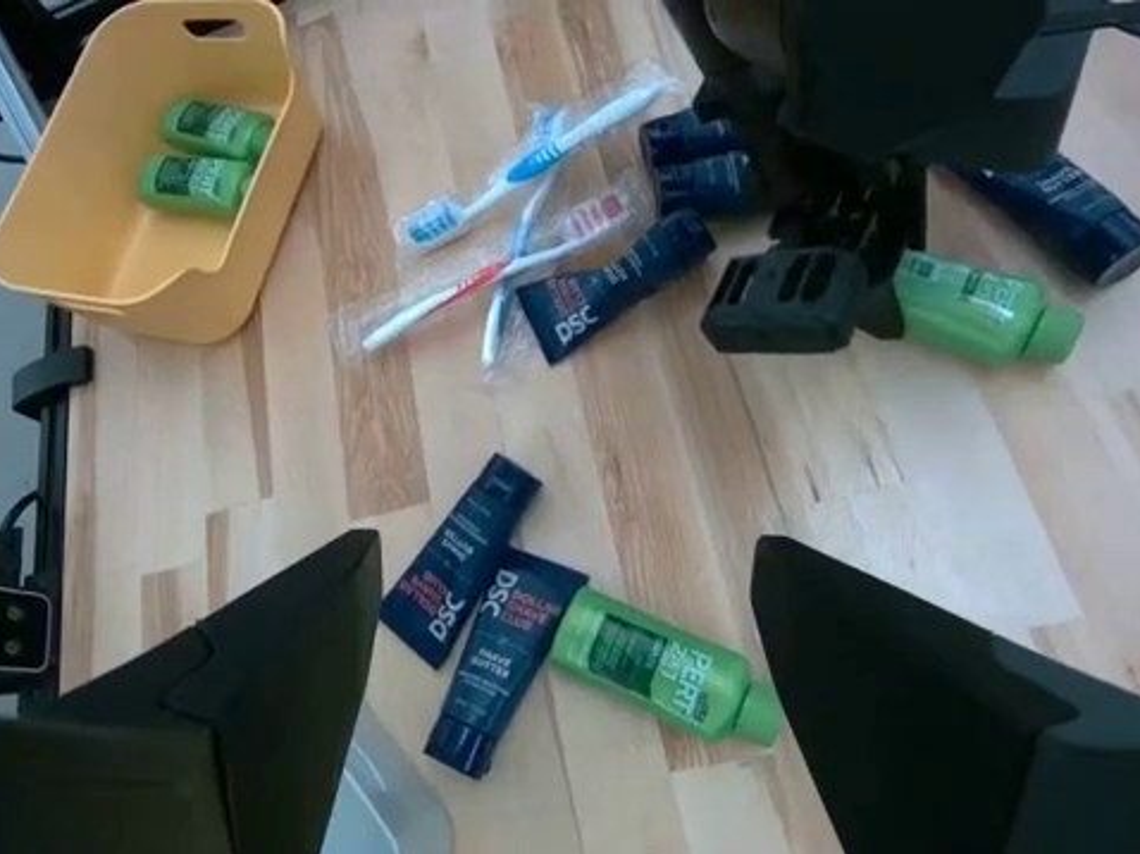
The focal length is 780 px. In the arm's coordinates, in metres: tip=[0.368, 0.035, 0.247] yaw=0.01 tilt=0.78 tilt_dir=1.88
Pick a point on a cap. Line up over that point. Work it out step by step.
Cap: pixel (1057, 330)
Where the gripper would land: (681, 680)
Error right in the picture ≈ 0.166 m
Error up in the picture ≈ 0.138 m
Picture right, in the arm's axes = (cos(yaw), sin(yaw)) = (cos(0.01), sin(0.01)) = (1.000, 0.010)
Picture up, in the arm's axes = (-sin(yaw), cos(yaw)) = (-0.010, 1.000)
Move = error right · picture right + error up · picture up = 0.166 · (1.000, 0.010) + 0.138 · (-0.010, 1.000) = (0.165, 0.140) m
New position = tip + move = (0.368, 0.035) + (0.165, 0.140) = (0.533, 0.175) m
Distance to move = √(0.165² + 0.140²) = 0.216 m
Lined up before the move (within 0.02 m)? 0.216 ≥ 0.02, so no
